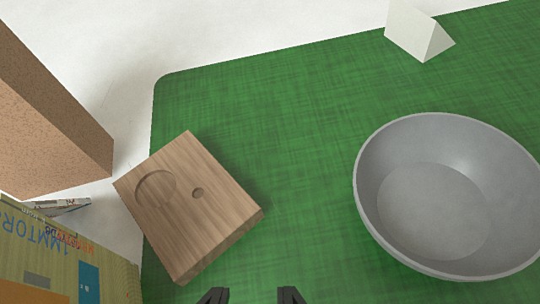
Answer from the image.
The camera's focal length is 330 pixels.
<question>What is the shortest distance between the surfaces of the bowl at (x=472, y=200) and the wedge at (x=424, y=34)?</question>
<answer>3.0 in</answer>
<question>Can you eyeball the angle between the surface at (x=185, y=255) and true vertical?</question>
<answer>90 deg</answer>
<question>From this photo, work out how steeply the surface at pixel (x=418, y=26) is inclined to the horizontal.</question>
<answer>90 deg</answer>
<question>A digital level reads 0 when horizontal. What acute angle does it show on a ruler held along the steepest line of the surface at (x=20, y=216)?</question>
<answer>90 deg</answer>
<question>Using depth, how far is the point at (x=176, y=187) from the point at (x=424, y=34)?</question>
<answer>8.2 in</answer>
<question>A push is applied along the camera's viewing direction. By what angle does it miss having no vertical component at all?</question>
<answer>56 deg</answer>
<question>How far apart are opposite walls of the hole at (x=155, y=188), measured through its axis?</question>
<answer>1.1 in</answer>
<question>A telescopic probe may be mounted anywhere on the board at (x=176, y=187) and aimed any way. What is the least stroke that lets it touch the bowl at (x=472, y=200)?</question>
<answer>2.2 in</answer>
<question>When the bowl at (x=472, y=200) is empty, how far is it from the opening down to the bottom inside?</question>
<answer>1.2 in</answer>
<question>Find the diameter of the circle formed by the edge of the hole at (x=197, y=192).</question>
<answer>0.3 in</answer>
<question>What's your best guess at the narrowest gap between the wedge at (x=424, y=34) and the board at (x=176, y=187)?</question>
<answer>6.8 in</answer>
